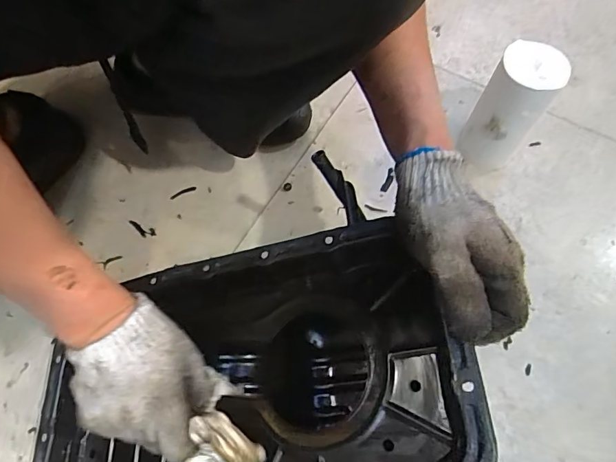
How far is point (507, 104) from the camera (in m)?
0.505
